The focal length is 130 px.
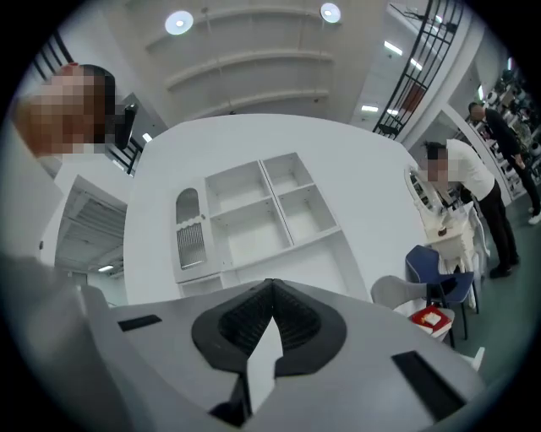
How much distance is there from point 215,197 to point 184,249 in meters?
0.46

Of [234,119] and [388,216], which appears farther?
[234,119]

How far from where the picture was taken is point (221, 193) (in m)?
1.03

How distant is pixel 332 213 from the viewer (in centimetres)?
70.4

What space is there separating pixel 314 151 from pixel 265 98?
3.96 meters

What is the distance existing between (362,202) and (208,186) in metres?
1.26

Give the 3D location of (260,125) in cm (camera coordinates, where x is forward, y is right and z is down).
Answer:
(139.0, -14.3, -113.1)

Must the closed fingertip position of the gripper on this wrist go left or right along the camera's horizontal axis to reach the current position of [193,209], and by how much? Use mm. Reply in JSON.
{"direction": "left", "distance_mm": 481}

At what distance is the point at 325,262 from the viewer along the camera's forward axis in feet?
2.78

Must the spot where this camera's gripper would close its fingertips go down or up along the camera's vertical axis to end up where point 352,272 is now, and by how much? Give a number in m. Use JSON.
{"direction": "down", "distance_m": 0.297}

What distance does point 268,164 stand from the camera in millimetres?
913

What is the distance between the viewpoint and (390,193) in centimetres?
102.8

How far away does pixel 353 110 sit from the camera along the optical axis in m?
3.33

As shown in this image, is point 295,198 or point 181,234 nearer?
point 181,234

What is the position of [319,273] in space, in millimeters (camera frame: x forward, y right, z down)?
(826, 337, 411)

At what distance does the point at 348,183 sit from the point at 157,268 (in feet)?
5.97

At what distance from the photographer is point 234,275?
0.75 metres

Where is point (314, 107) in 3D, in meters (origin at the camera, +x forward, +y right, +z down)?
(3.835, 1.578, -4.104)

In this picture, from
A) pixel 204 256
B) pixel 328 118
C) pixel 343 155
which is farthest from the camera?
pixel 328 118

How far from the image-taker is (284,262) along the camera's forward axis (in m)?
0.86

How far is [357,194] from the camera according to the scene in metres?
1.02

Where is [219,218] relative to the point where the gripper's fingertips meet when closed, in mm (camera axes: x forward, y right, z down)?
(657, -324, -39)

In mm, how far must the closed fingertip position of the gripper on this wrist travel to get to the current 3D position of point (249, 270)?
824

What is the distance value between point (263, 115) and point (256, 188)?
1.25 meters

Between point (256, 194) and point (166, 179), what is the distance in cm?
103.8

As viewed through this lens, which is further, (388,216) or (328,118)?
(328,118)

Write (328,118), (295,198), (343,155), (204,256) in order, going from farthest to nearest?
1. (328,118)
2. (343,155)
3. (295,198)
4. (204,256)
